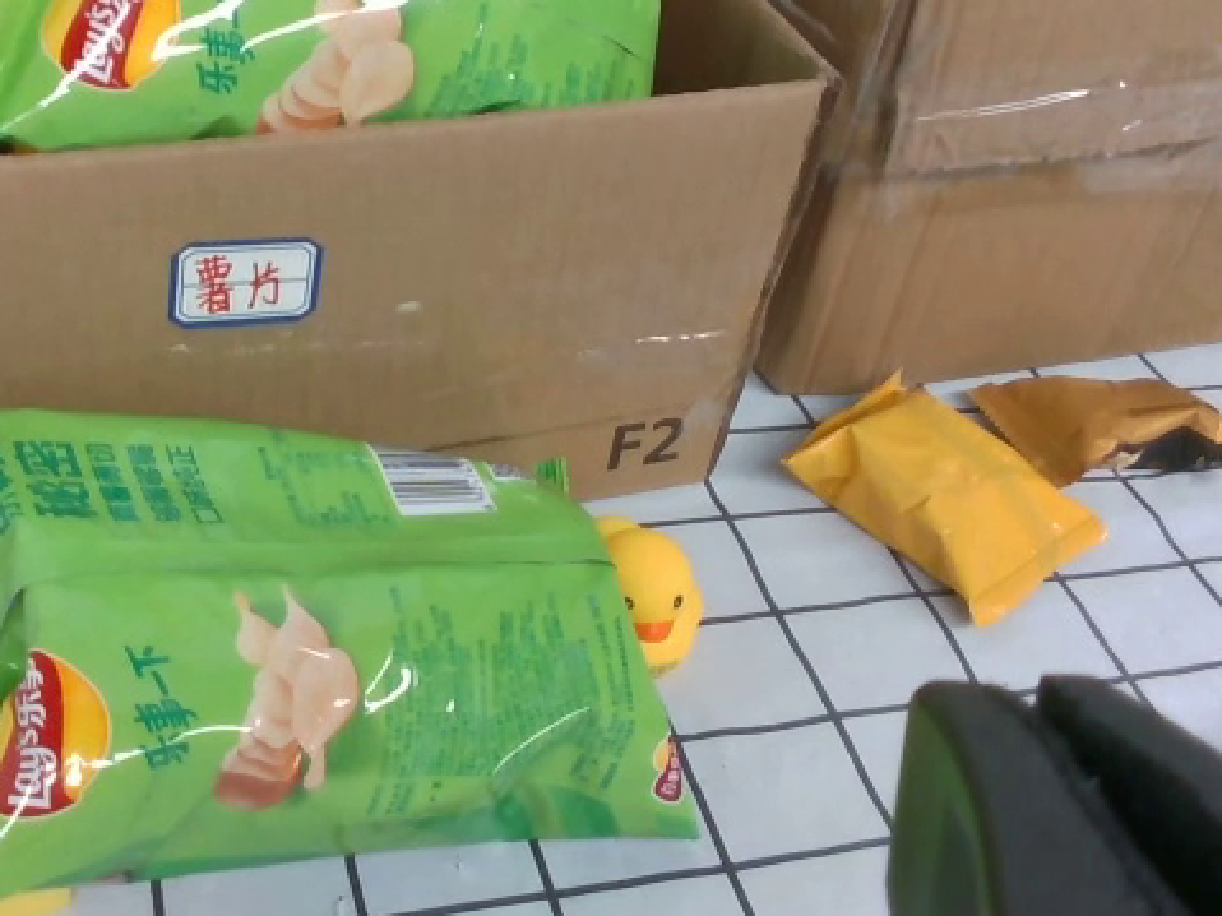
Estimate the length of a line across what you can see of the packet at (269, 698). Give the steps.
Actual size ≈ 10.7 cm
Opposite edges: (238, 427), (288, 858)
Size in pixels = √((288 - 238)² + (858 - 427)²) = 434 px
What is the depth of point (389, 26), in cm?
38.0
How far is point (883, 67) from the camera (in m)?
0.457
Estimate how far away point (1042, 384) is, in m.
0.553
